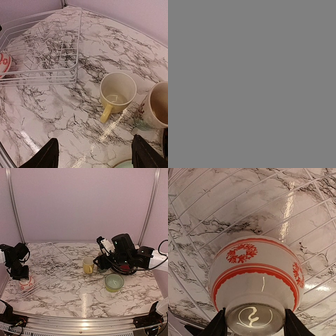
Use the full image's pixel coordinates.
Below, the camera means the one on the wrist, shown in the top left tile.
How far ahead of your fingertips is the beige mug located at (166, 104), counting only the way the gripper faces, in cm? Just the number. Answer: 14.1
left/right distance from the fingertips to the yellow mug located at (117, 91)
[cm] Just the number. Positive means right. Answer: +6.6
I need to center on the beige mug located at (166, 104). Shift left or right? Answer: right
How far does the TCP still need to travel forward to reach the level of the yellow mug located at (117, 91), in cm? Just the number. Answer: 21.5
